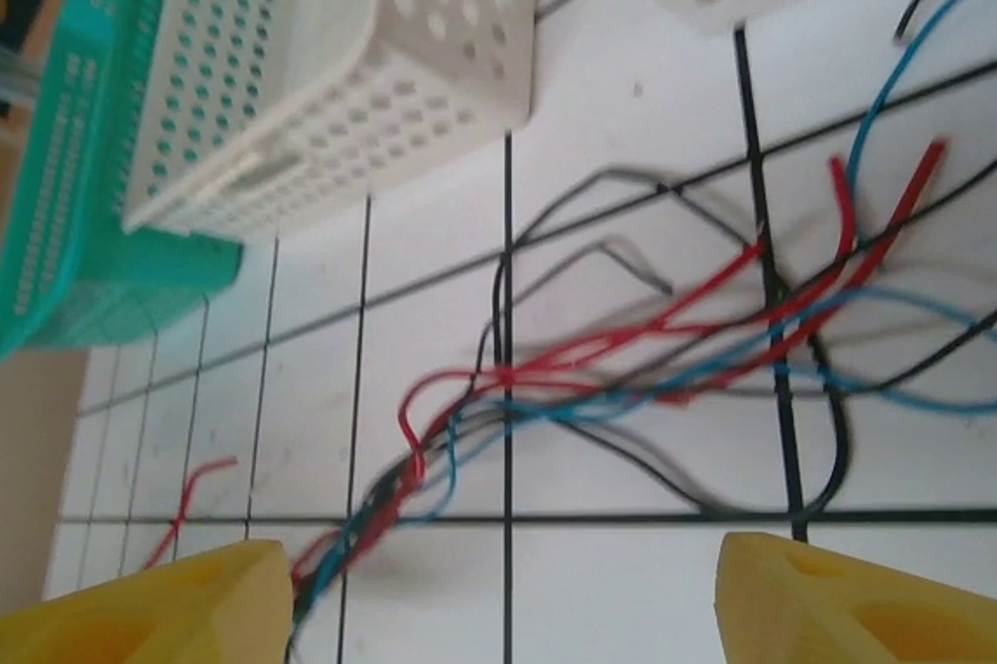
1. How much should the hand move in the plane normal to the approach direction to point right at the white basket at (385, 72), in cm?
3.7 to the left, 4.4 up
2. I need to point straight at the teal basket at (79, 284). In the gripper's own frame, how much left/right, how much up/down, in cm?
22.5 to the left, 7.7 down
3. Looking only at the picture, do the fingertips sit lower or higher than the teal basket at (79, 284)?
lower
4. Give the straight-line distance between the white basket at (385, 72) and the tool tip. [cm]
18.3
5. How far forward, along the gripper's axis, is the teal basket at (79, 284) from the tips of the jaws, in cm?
27.2
